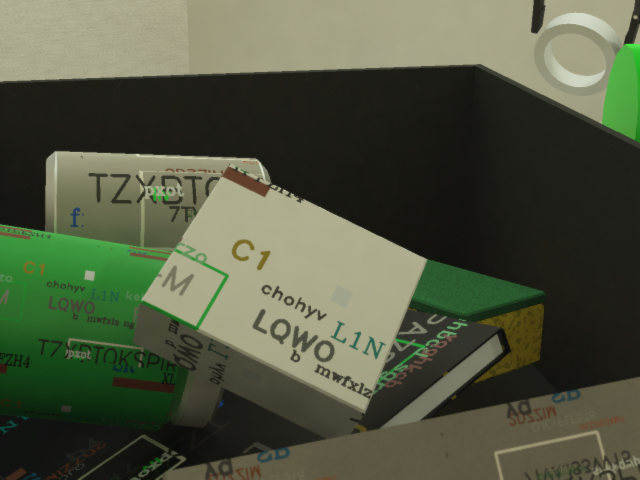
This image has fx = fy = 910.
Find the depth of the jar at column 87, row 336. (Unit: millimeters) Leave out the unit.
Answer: 328
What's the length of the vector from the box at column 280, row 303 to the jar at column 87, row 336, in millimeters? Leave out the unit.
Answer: 72
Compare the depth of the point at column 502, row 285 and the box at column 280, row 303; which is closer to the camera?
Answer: box at column 280, row 303
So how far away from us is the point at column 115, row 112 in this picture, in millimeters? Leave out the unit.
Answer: 588
